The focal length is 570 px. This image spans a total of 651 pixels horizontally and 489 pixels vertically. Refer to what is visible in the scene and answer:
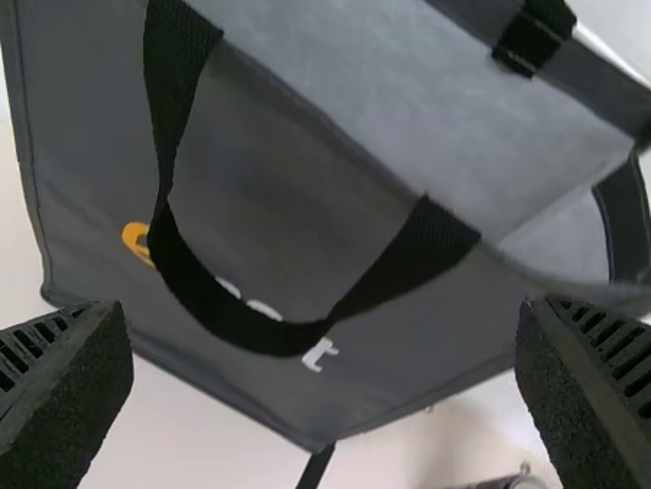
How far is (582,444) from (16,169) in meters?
0.59

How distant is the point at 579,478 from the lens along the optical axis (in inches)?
3.16

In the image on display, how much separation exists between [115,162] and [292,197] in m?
0.11

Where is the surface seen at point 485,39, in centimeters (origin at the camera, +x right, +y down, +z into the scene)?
(8.1, -10.4, 28.8)

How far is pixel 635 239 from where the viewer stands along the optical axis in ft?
0.73

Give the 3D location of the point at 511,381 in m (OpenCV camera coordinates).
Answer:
(0.187, 0.138, 0.554)

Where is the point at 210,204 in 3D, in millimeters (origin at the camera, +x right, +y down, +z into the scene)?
(-54, -19, 278)

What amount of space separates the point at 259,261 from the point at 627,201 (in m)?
0.18

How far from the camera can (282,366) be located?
41.3cm

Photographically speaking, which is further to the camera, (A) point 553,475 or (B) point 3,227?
(A) point 553,475

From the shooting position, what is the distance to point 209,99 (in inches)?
8.84

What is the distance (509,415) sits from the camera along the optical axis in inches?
23.58

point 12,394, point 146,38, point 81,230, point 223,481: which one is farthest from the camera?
point 223,481

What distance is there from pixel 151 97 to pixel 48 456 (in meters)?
0.16

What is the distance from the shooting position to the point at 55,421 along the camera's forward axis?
0.09 meters

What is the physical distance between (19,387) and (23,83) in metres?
0.25

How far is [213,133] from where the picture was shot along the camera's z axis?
0.24 metres

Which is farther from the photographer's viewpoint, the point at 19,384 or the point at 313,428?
the point at 313,428

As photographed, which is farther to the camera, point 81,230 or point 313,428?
point 313,428

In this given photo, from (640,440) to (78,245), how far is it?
392mm

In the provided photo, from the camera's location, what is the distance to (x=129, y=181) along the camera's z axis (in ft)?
1.02

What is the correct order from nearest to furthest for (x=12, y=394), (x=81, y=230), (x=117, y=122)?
(x=12, y=394) → (x=117, y=122) → (x=81, y=230)

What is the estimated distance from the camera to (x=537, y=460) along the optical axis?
2.081ft
